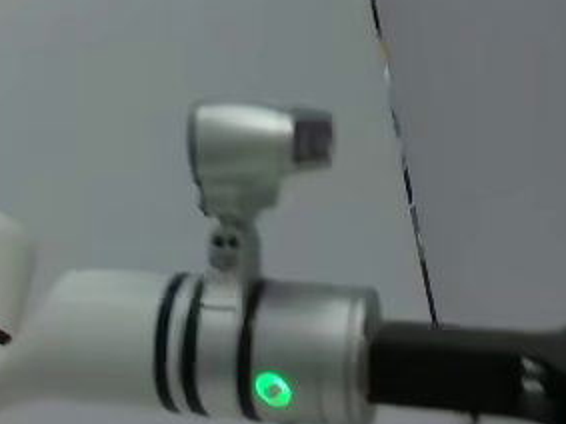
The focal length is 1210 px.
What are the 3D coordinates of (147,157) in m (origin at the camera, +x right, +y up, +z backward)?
(-0.105, 0.043, -0.933)

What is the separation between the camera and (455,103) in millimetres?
940

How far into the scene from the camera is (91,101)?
920 mm

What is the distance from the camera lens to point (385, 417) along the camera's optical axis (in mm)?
993

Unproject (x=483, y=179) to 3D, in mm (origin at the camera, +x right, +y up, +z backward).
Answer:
(151, 25, -926)

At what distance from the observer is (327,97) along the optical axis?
3.252ft

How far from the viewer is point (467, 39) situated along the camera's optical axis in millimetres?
911

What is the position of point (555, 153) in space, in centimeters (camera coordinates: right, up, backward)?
(18.8, 4.1, -85.0)

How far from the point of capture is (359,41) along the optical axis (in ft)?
3.296

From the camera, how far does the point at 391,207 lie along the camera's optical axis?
1.006 m

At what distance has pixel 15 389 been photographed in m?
0.512

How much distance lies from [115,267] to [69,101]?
0.132 m

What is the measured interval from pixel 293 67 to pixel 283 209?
117mm

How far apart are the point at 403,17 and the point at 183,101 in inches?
7.57

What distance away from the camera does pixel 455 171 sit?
3.133 feet
